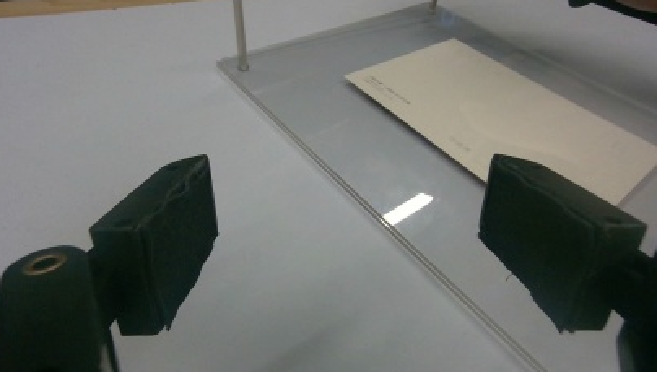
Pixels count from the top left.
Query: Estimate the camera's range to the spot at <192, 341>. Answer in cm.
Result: Roughly 12.6 cm
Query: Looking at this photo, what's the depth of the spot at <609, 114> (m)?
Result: Roughly 0.289 m
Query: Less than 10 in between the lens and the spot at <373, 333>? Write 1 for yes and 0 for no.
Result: 1
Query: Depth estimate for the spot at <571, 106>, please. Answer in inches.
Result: Roughly 11.5 in
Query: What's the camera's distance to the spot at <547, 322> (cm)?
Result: Roughly 14.9 cm
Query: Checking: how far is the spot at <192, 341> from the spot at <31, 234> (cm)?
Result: Roughly 8.8 cm
